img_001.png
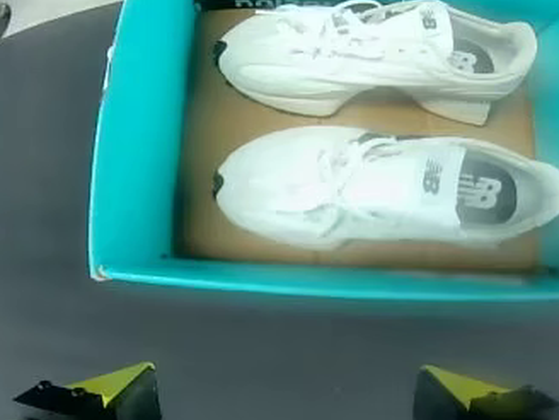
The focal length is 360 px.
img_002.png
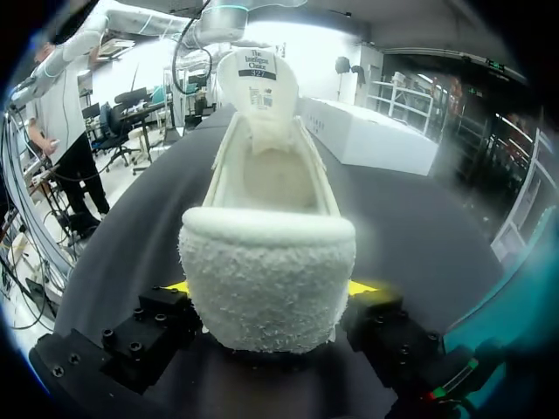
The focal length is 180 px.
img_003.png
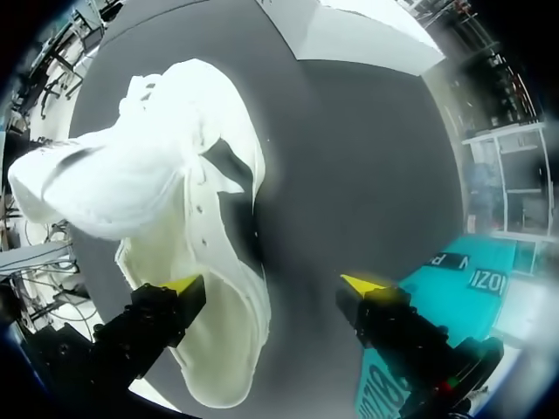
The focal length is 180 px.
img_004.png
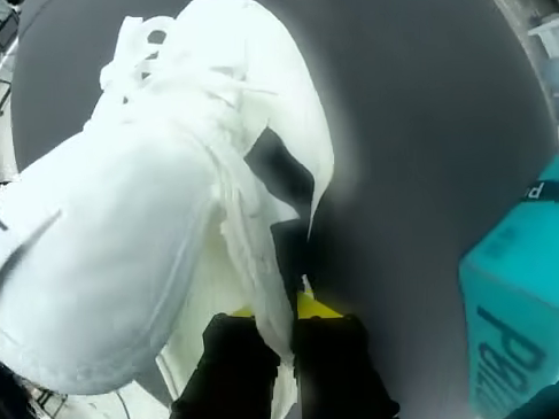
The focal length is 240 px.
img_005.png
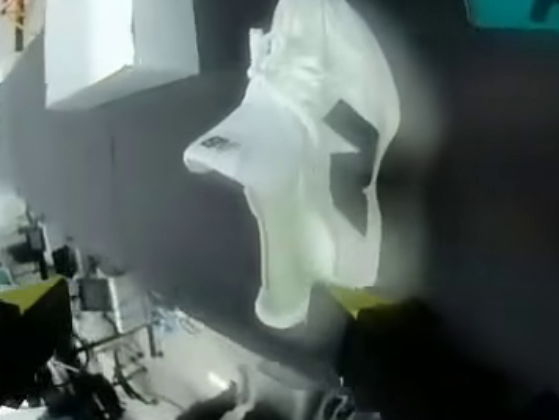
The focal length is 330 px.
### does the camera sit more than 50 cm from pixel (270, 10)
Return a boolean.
False

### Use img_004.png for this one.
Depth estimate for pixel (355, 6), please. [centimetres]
15.3

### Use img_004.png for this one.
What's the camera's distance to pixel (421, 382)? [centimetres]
21.6

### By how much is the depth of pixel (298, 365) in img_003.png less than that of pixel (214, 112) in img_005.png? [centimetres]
20.5

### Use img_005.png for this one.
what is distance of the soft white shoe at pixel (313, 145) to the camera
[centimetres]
22.4

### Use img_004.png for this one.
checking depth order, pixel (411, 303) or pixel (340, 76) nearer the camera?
pixel (340, 76)

